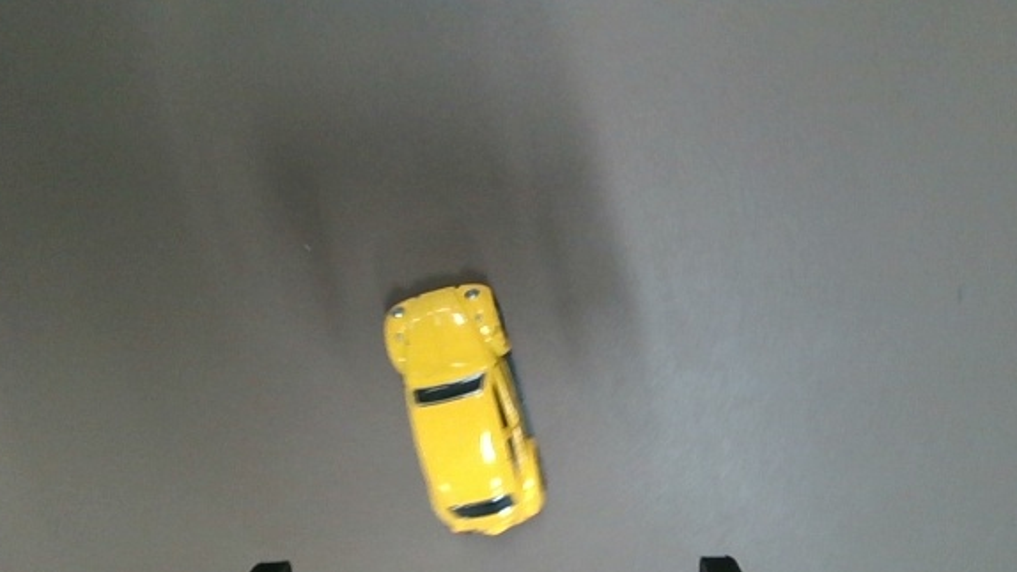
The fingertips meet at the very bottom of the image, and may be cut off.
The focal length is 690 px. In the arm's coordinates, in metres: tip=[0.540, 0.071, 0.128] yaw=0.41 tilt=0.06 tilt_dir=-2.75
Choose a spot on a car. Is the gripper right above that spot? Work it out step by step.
Car: pixel (443, 337)
Going straight down, the gripper lands at: (532, 432)
Offset right in the picture ≈ -0.033 m
Offset up in the picture ≈ 0.042 m
Picture right, in the arm's axes = (cos(yaw), sin(yaw)) = (cos(0.41), sin(0.41)) = (0.917, 0.399)
Picture up, in the arm's axes = (-sin(yaw), cos(yaw)) = (-0.399, 0.917)
Move = offset right × picture right + offset up × picture up = -0.033 × (0.917, 0.399) + 0.042 × (-0.399, 0.917) = (-0.047, 0.025) m
Goal = tip + move = (0.540, 0.071) + (-0.047, 0.025) = (0.493, 0.096) m
Length of the move = √((-0.047)² + 0.025²) = 0.053 m
Lined up (within 0.02 m)? 0.053 ≥ 0.02, so no
